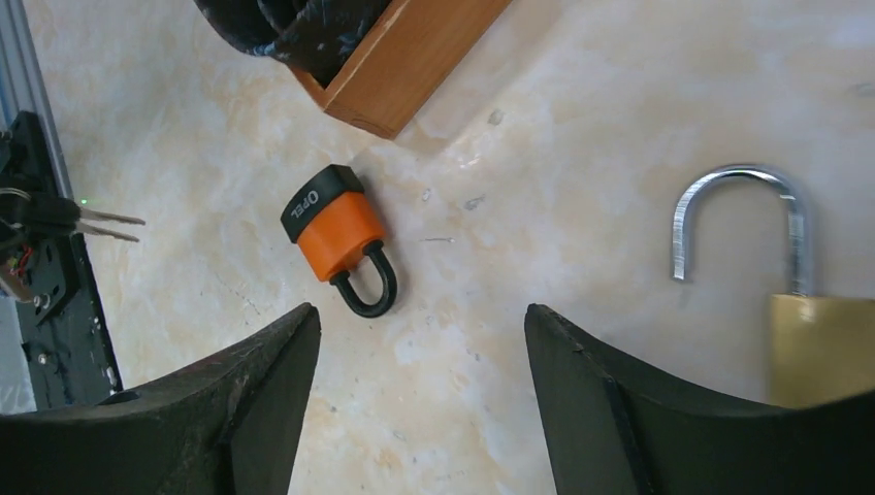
Operator: From the camera, how far is the orange padlock at (x=329, y=219)?
Robot: 21.1cm
Operator: From the camera, how far is the wooden tray at (x=420, y=38)?
Robot: 18.0cm
Operator: From the camera, how far is the brass padlock at (x=821, y=325)?
Robot: 12.7cm
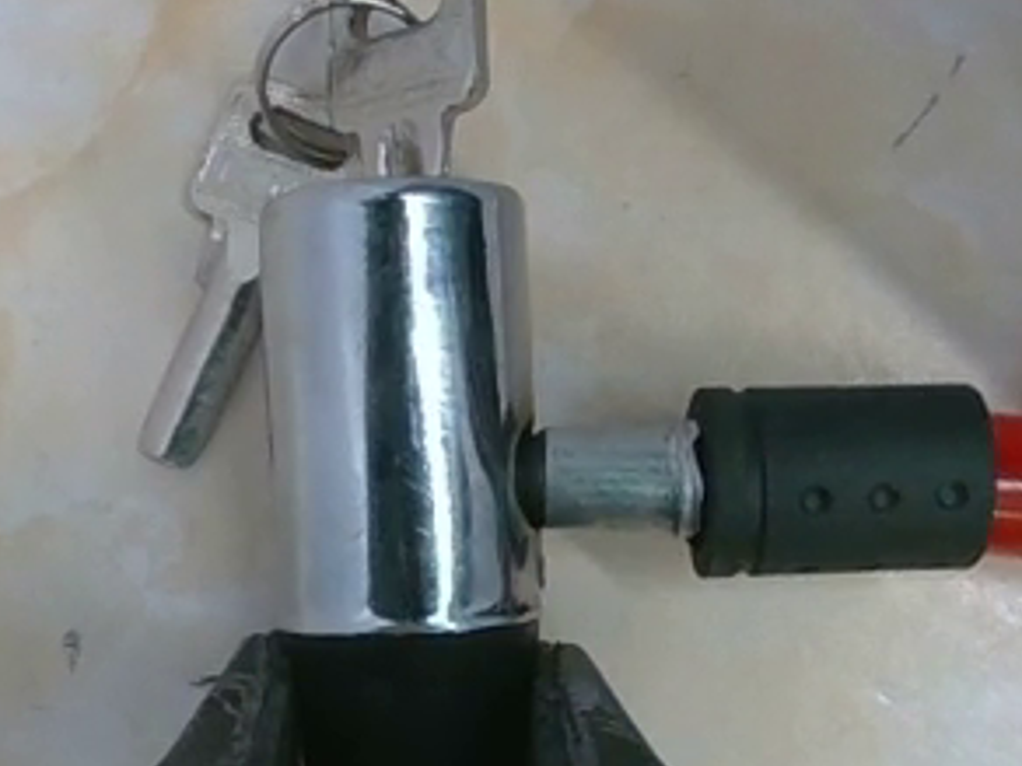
Operator: From the camera, how far is the chrome cylinder at (x=393, y=250)?
Robot: 12.9cm
Operator: From the camera, how far is the small key at (x=229, y=330)?
Robot: 15.4cm
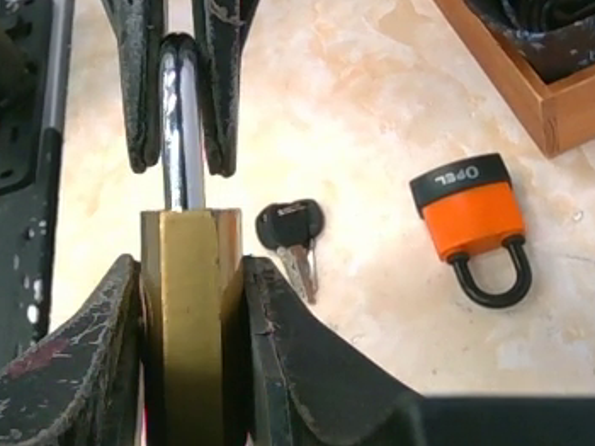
Operator: From the camera, how far is the orange padlock at (x=464, y=201)?
Robot: 34.7cm
